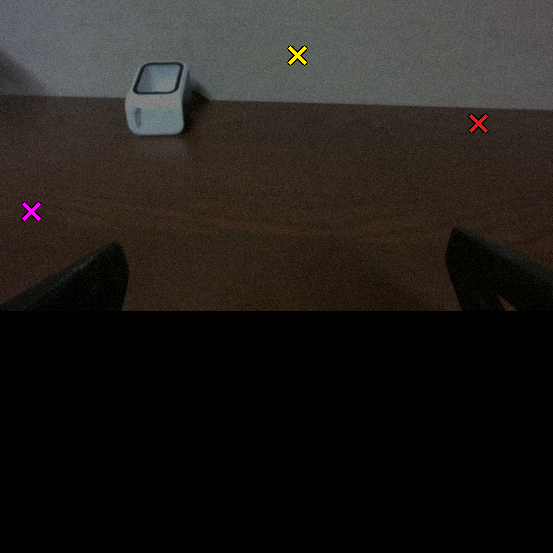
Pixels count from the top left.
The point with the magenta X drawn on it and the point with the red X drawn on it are 657 millimeters apart.
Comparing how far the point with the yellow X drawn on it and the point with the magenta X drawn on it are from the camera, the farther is the point with the yellow X drawn on it.
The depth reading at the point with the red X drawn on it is 531 millimeters.
